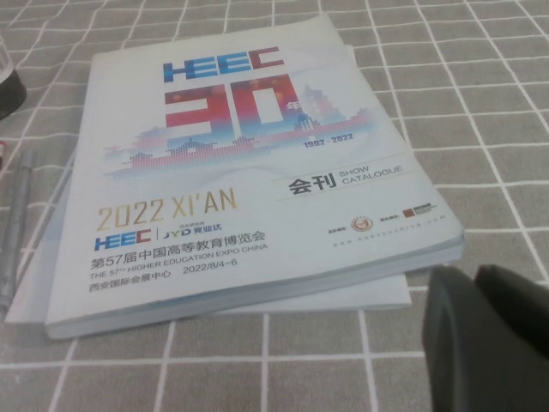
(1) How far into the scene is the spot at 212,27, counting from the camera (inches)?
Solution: 20.2 in
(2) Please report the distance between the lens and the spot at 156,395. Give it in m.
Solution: 0.237 m
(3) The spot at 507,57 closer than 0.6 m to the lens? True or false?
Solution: true
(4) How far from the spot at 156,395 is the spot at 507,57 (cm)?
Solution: 38.0 cm
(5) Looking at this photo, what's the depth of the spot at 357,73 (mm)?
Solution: 395 mm
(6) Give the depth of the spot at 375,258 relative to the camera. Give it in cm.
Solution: 26.2 cm
